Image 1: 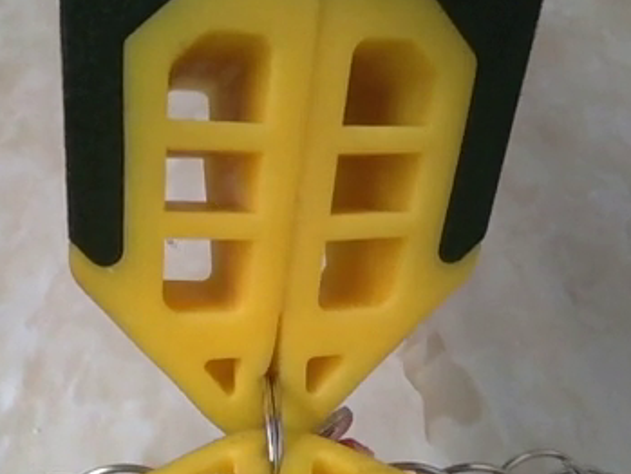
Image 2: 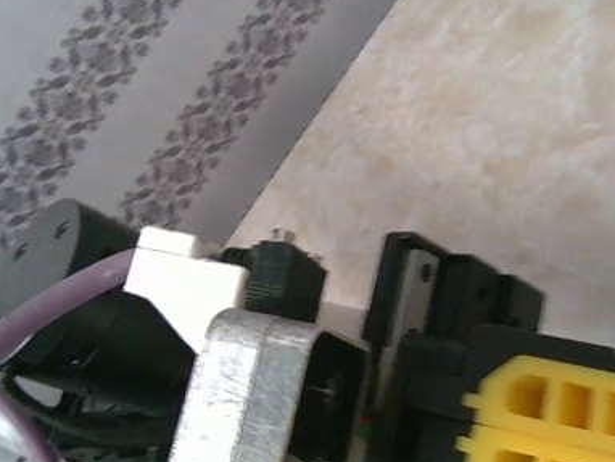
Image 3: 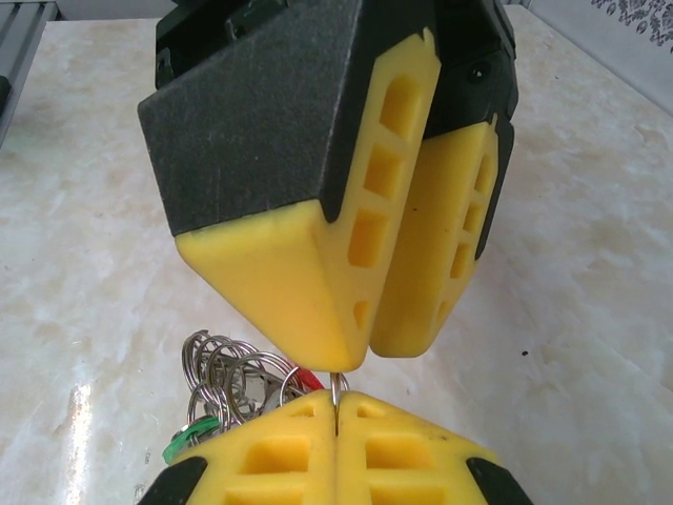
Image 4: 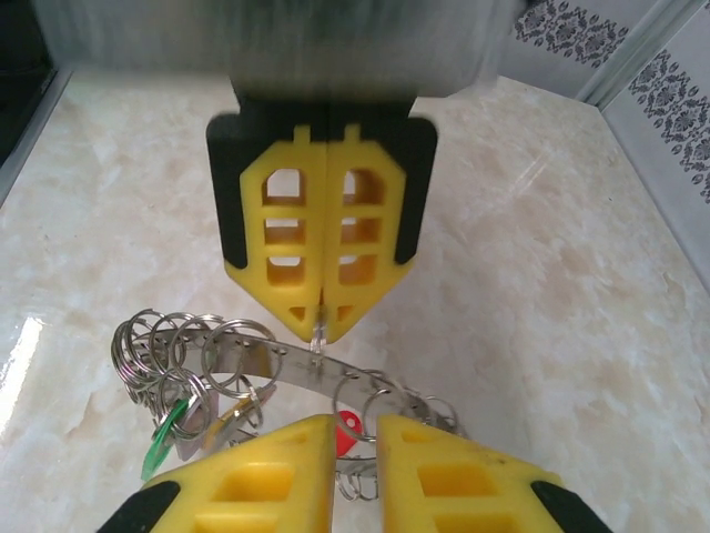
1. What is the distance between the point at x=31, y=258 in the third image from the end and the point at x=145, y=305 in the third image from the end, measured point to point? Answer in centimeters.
About 4.3 centimetres, straight-line.
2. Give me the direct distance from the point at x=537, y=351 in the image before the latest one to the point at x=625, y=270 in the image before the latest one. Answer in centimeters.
Roughly 11.9 centimetres in a straight line.
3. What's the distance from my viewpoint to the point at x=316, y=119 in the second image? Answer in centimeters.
About 72.6 centimetres.
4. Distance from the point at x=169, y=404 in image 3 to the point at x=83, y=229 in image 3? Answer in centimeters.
My estimate is 16.2 centimetres.
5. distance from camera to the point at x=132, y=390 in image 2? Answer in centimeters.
Roughly 20.1 centimetres from the viewpoint.
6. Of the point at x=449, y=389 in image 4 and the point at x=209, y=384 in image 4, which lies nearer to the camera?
The point at x=209, y=384 in image 4 is nearer the lens.
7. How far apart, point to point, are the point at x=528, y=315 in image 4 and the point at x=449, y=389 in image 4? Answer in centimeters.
I'd say 12.2 centimetres.
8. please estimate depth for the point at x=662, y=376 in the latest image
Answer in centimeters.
41.1 centimetres, roughly.
